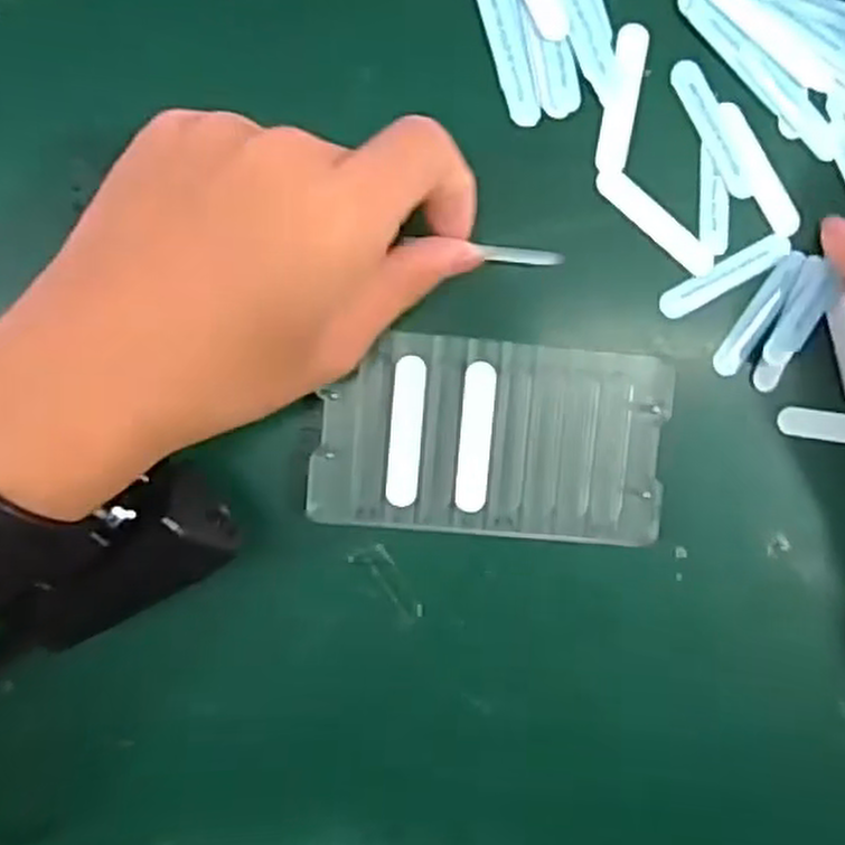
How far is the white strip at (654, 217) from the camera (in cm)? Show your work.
Endpoints: (598, 173), (708, 271)
True size ≈ 5.2 cm
Size in the image = sqrt((708 - 598)^2 + (271 - 173)^2) = 147 px
Focal length ≈ 880 px
Depth = focal length * true size / size in the image = 880 * 5.2 / 147 = 31.1 cm
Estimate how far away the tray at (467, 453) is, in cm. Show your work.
Endpoints: (320, 425), (659, 451)
True size ≈ 11.9 cm
Size in the image = sqrt((659 - 320)^2 + (451 - 425)^2) = 340 px
Depth = focal length * true size / size in the image = 880 * 11.9 / 340 = 30.8 cm
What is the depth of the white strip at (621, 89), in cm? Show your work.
Endpoints: (636, 23), (606, 175)
True size ≈ 5.3 cm
Size in the image = sqrt((636 - 606)^2 + (175 - 23)^2) = 155 px
Depth = focal length * true size / size in the image = 880 * 5.3 / 155 = 30.1 cm
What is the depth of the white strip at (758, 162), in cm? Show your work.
Endpoints: (719, 104), (792, 235)
True size ≈ 5.3 cm
Size in the image = sqrt((792 - 719)^2 + (235 - 104)^2) = 150 px
Depth = focal length * true size / size in the image = 880 * 5.3 / 150 = 31.1 cm
